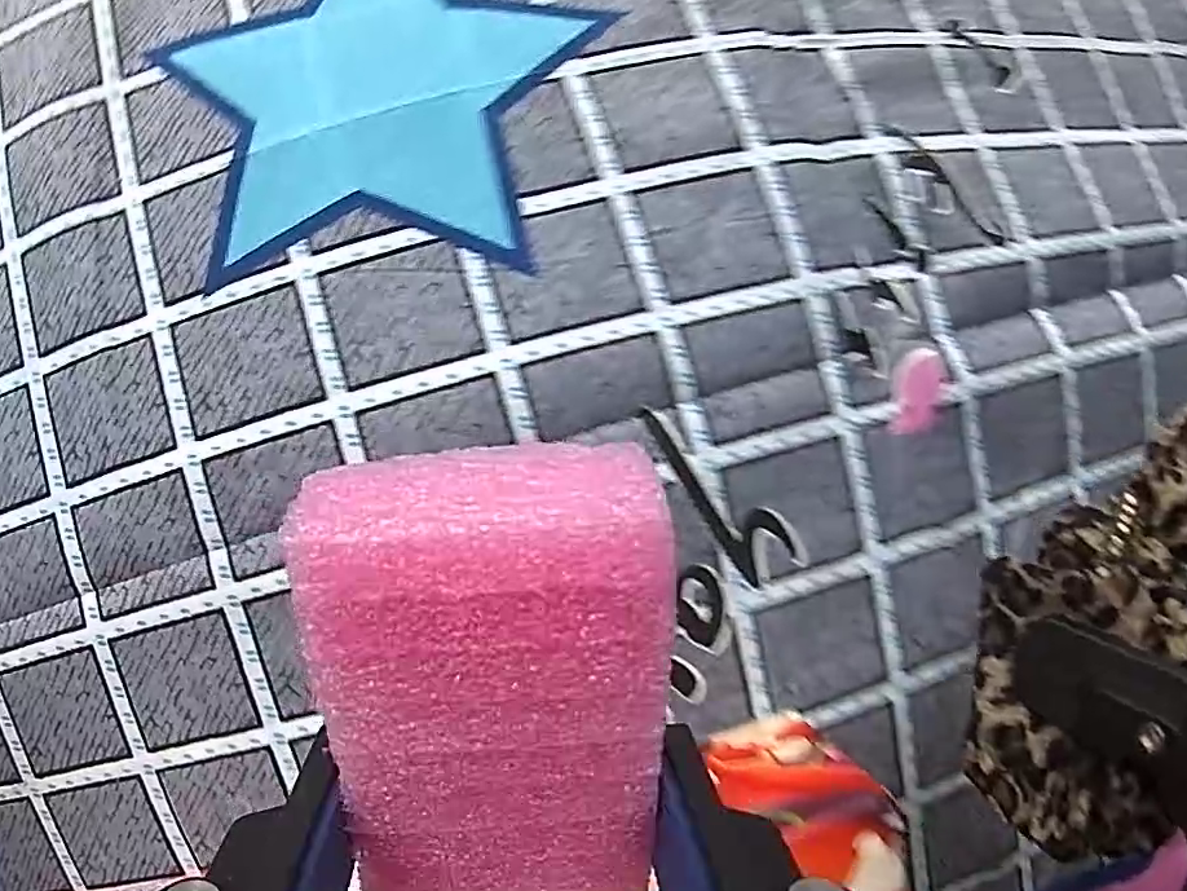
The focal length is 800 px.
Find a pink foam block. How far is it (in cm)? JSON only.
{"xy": [481, 603], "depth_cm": 8.4}
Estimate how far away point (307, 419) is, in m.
0.209
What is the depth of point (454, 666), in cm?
8.7
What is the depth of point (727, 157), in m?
0.202
